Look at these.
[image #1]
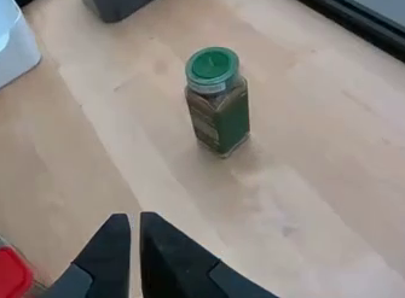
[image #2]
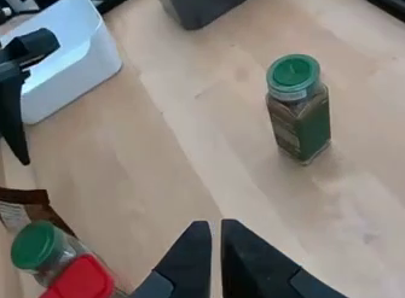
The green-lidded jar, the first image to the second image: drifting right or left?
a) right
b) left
a
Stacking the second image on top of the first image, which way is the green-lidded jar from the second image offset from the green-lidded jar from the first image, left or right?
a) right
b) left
a
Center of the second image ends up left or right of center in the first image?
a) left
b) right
a
